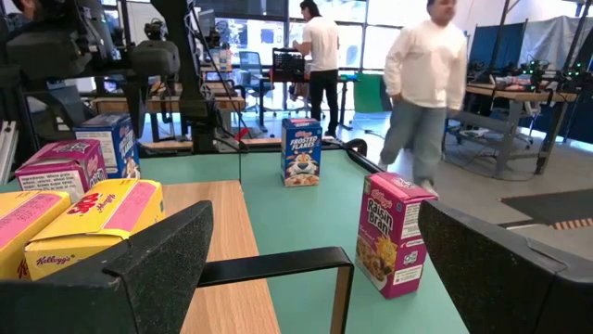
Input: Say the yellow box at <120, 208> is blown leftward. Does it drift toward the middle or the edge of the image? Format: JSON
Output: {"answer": "the edge"}
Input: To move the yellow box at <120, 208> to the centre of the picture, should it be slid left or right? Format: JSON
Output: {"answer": "right"}
